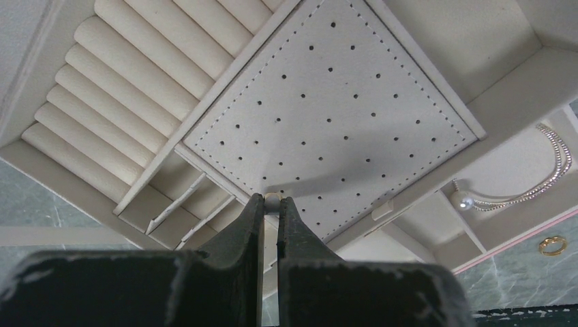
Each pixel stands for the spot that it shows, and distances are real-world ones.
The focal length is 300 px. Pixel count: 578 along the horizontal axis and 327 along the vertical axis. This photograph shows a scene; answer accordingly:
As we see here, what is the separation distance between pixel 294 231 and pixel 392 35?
0.09 metres

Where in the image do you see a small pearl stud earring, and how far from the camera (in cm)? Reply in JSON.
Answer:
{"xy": [271, 200], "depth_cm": 13.1}

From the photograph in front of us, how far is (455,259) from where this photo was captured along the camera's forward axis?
23.8cm

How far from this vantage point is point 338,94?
0.424 feet

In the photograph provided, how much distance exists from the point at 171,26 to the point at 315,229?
0.12m

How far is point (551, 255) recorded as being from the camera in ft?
0.85

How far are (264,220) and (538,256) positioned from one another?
0.29m

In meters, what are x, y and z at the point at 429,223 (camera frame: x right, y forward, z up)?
(0.117, 0.242, -0.048)

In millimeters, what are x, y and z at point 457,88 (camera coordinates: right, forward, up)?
(89, 154, 41)

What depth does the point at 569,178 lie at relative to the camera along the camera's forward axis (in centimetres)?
21.1

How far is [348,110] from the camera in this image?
0.13 metres

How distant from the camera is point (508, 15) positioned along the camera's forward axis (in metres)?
0.14

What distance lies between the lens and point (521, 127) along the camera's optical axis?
0.393ft

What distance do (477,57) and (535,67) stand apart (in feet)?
0.08

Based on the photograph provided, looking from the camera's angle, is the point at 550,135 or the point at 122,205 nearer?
the point at 122,205

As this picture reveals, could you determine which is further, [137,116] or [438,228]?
[438,228]

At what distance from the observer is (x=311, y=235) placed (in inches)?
3.66

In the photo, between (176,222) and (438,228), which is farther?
(438,228)
